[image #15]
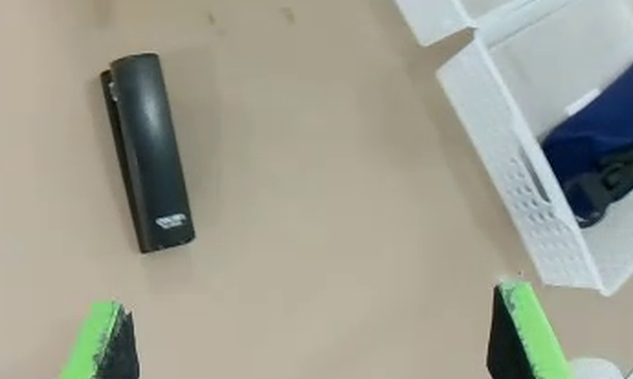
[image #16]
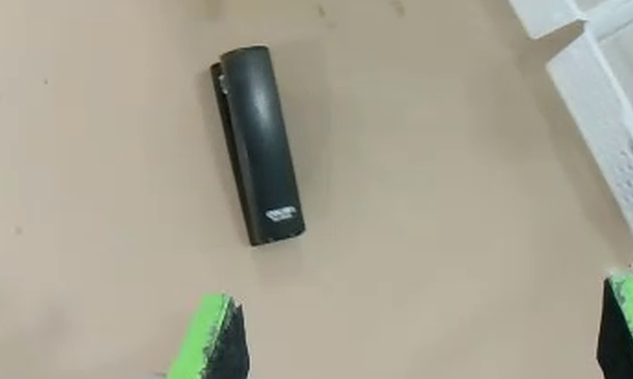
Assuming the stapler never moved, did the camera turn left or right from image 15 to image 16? left
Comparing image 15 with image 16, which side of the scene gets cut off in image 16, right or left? right
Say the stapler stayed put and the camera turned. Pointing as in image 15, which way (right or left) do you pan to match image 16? left
